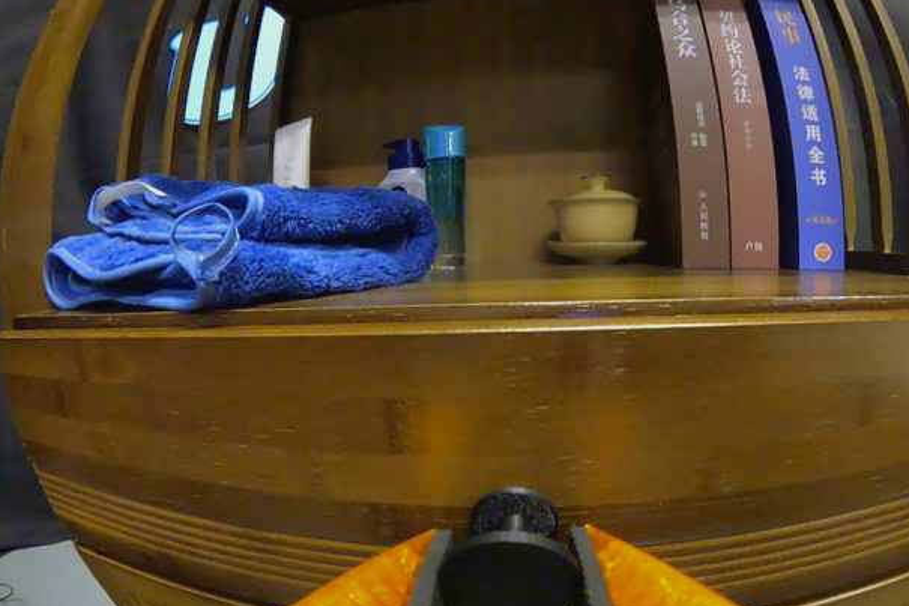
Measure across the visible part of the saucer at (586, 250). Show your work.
Physical size ≈ 7.3 cm
Edge pixels: (550, 251), (639, 251)
Size in pixels = 639 - 550 = 89 px
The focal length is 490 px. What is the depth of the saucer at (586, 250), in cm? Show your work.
Distance from the camera = focal length · physical size / size in pixels = 490 · 7.3 / 89 = 40.2 cm
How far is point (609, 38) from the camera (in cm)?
43.1
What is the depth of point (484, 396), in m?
0.140
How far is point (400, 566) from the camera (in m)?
0.114
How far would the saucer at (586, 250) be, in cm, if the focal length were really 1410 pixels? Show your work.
Distance from the camera = focal length · physical size / size in pixels = 1410 · 7.3 / 89 = 115.7 cm
